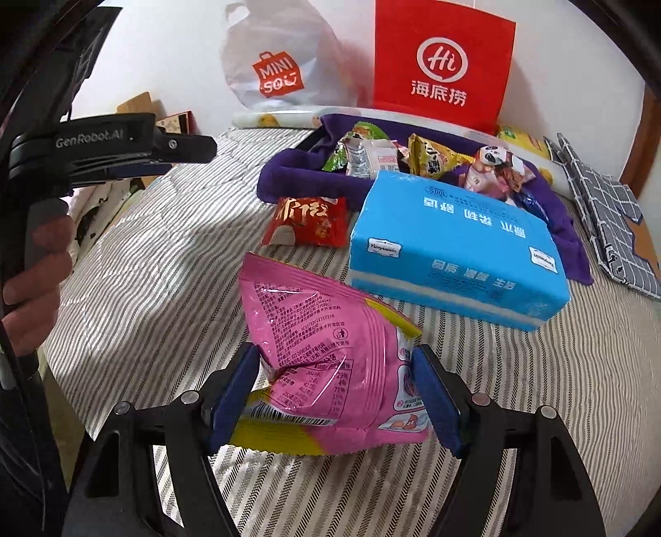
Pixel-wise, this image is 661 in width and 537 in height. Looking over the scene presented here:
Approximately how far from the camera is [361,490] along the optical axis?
0.339ft

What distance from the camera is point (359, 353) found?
102mm

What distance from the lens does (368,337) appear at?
4.14 inches

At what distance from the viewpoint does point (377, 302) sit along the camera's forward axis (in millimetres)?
123

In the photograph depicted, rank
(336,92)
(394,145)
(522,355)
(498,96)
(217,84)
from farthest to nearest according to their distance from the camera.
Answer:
(217,84), (336,92), (498,96), (394,145), (522,355)

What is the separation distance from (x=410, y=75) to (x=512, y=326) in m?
0.41

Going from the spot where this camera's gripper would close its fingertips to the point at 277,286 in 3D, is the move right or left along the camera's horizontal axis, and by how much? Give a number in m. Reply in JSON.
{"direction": "left", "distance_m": 0.028}

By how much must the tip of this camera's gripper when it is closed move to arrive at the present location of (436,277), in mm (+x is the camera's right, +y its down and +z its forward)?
(60, -39, 16)

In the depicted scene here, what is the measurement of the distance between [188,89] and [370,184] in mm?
747

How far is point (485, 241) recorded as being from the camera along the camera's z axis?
0.443ft

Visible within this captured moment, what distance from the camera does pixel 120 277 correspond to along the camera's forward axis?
194 millimetres

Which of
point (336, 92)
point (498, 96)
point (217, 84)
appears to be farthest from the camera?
point (217, 84)

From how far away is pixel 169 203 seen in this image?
0.27 m

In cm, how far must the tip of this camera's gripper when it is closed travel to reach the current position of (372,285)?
5.9

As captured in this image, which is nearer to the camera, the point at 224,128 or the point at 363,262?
the point at 363,262

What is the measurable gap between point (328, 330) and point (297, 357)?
1.8cm

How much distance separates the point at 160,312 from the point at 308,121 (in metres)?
0.37

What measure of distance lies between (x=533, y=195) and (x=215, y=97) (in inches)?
30.81

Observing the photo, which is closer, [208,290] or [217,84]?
[208,290]

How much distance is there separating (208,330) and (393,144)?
0.840ft

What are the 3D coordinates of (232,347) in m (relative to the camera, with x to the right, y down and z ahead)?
(-0.069, 0.044, 0.157)

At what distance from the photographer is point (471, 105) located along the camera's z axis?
0.999ft

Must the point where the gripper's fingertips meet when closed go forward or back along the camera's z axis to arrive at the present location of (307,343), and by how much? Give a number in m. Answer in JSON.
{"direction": "back", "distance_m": 0.025}

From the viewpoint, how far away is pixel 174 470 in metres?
0.04

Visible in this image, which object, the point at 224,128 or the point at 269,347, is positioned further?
the point at 224,128

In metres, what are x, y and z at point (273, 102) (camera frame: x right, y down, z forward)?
(-0.116, -0.332, 0.378)

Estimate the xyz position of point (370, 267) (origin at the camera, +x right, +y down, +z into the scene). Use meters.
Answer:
(0.022, -0.008, 0.157)
